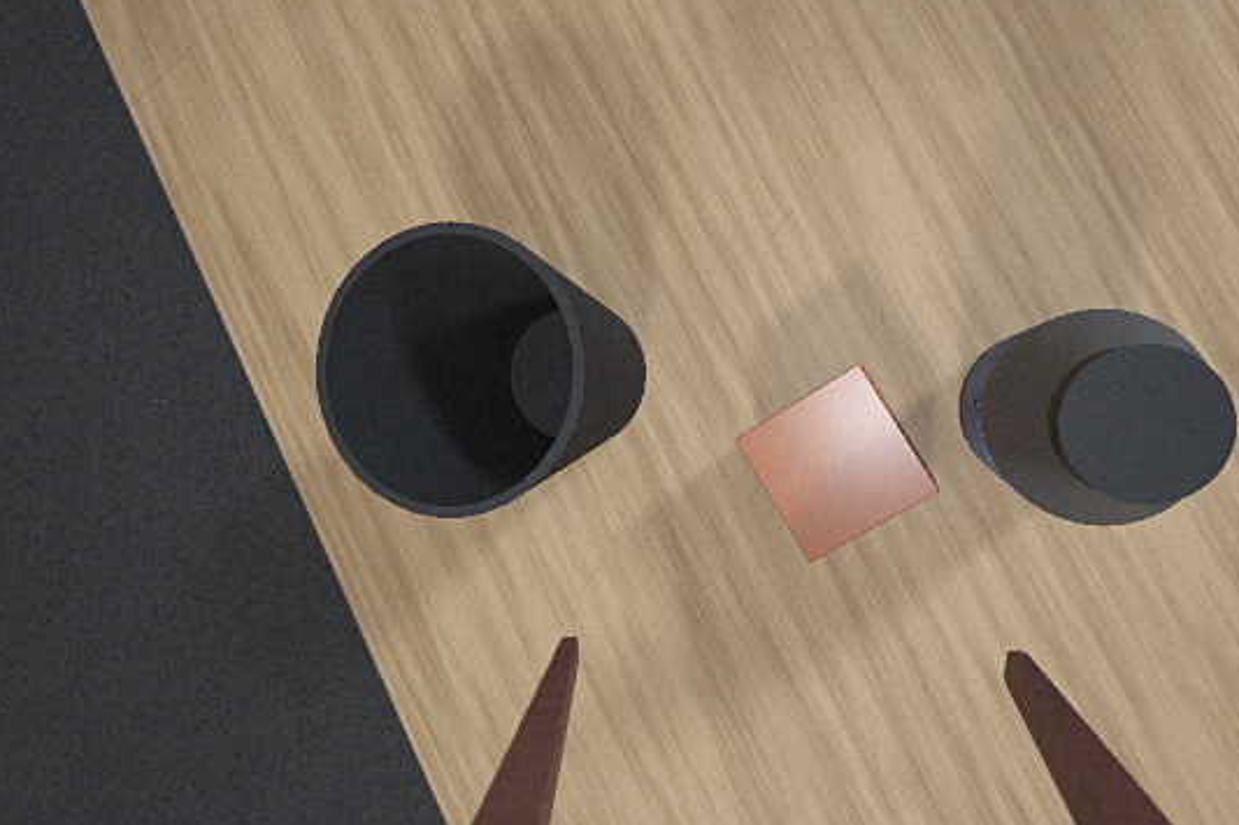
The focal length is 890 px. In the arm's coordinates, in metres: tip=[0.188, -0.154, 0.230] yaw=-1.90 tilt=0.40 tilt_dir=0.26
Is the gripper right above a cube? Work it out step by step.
Cube: pixel (838, 463)
Spot straight below the gripper: (836, 533)
Error right in the image ≈ 0.002 m
Error up in the image ≈ 0.027 m
Image right, in the arm's axes = (cos(yaw), sin(yaw)) = (cos(-1.90), sin(-1.90)) = (-0.323, -0.946)
Image up, in the arm's axes = (-sin(yaw), cos(yaw)) = (0.946, -0.323)
Move = error right · image right + error up · image up = 0.002 · (-0.323, -0.946) + 0.027 · (0.946, -0.323) = (0.025, -0.011) m
Target = tip + move = (0.188, -0.154) + (0.025, -0.011) = (0.213, -0.165) m
Distance to move = √(0.025² + (-0.011)²) = 0.027 m
Lined up (within 0.02 m)? 0.027 ≥ 0.02, so no
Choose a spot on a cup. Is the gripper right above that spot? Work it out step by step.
Cup: pixel (468, 370)
Spot straight below the gripper: (836, 533)
Error right in the image ≈ -0.120 m
Error up in the image ≈ 0.052 m
Image right, in the arm's axes = (cos(yaw), sin(yaw)) = (cos(-1.90), sin(-1.90)) = (-0.323, -0.946)
Image up, in the arm's axes = (-sin(yaw), cos(yaw)) = (0.946, -0.323)
Move = error right · image right + error up · image up = -0.120 · (-0.323, -0.946) + 0.052 · (0.946, -0.323) = (0.088, 0.097) m
Target = tip + move = (0.188, -0.154) + (0.088, 0.097) = (0.276, -0.057) m
Distance to move = √(0.088² + 0.097²) = 0.131 m
Lined up (within 0.02 m)? 0.131 ≥ 0.02, so no
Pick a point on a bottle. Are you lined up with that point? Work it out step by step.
Bottle: pixel (1098, 417)
Spot straight below the gripper: (836, 533)
Error right in the image ≈ 0.055 m
Error up in the image ≈ 0.045 m
Image right, in the arm's axes = (cos(yaw), sin(yaw)) = (cos(-1.90), sin(-1.90)) = (-0.323, -0.946)
Image up, in the arm's axes = (-sin(yaw), cos(yaw)) = (0.946, -0.323)
Move = error right · image right + error up · image up = 0.055 · (-0.323, -0.946) + 0.045 · (0.946, -0.323) = (0.025, -0.067) m
Target = tip + move = (0.188, -0.154) + (0.025, -0.067) = (0.213, -0.221) m
Distance to move = √(0.025² + (-0.067)²) = 0.072 m
Lined up (within 0.02 m)? 0.072 ≥ 0.02, so no
